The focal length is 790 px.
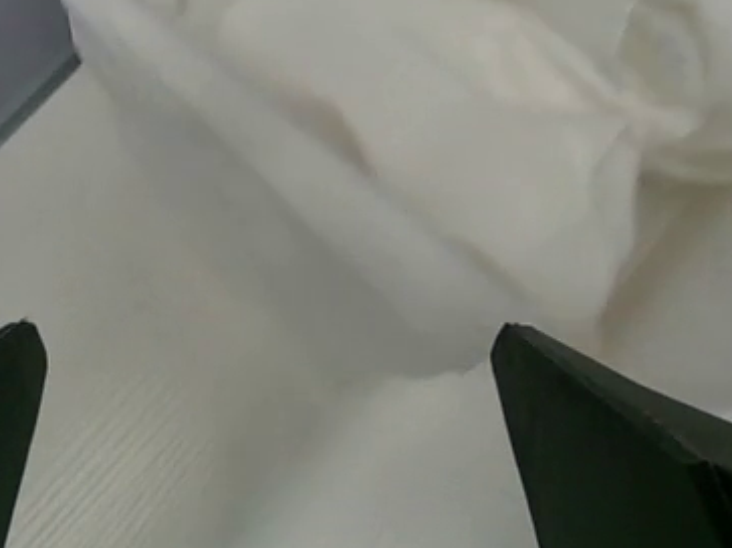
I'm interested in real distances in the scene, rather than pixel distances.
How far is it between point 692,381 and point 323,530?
6.87 inches

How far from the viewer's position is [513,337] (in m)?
0.149

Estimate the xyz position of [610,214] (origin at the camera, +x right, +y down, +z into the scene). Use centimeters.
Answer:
(7.1, -1.8, 23.9)

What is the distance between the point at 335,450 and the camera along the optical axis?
347mm

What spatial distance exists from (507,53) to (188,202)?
16.8cm

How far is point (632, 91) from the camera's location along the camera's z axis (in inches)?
10.75

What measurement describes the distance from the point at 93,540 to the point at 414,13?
0.248 m

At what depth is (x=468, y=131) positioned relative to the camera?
24.6cm

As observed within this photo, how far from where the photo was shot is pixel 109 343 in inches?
13.61

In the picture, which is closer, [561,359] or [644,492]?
[644,492]

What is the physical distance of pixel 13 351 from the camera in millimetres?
130

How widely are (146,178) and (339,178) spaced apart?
0.192 metres

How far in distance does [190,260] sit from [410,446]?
0.425ft

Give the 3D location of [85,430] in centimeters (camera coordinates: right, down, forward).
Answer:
(-12.3, 6.9, 33.6)

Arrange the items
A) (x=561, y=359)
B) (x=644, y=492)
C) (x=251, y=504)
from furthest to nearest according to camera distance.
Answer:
(x=251, y=504) > (x=561, y=359) > (x=644, y=492)

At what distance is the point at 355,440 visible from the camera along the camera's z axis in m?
0.350

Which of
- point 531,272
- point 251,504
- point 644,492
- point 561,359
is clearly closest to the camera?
point 644,492

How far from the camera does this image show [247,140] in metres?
0.201

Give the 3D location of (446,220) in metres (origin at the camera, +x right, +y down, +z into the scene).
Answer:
(0.024, -0.016, 0.243)

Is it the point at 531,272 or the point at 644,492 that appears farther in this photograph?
the point at 531,272

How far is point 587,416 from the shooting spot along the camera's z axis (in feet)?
0.373

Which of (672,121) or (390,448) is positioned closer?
(672,121)

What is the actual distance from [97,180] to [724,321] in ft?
0.881
